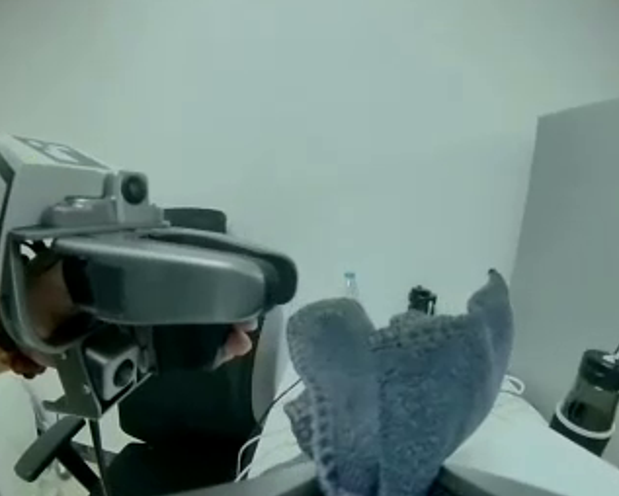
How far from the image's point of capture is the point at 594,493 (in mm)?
77

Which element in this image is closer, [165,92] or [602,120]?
[602,120]

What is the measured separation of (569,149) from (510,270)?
1.349 feet

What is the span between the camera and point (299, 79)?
0.84 meters

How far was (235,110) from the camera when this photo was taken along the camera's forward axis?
88.2 cm

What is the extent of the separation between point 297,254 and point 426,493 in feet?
2.73

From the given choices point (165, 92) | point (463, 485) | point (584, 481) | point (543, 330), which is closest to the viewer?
point (463, 485)

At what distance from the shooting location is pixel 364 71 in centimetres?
81.2

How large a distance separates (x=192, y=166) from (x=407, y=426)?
0.97 meters

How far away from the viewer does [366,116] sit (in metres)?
0.82

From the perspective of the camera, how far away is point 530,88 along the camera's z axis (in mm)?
728

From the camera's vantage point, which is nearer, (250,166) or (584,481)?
(584,481)

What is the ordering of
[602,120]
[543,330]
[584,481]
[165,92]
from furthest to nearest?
[165,92]
[543,330]
[602,120]
[584,481]

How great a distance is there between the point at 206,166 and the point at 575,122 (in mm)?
987

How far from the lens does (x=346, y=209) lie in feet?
2.81

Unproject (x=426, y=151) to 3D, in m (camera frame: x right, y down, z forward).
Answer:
(0.317, -0.288, 0.804)

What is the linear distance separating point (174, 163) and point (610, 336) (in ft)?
3.96

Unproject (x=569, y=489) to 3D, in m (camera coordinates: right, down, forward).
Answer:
(0.140, 0.133, 0.086)

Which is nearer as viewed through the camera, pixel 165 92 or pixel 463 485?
pixel 463 485

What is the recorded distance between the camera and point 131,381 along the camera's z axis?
0.16m

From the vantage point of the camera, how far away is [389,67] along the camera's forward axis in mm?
800

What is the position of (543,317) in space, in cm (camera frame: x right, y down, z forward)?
(56.7, 15.0, 55.8)

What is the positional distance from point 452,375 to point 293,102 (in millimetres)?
904
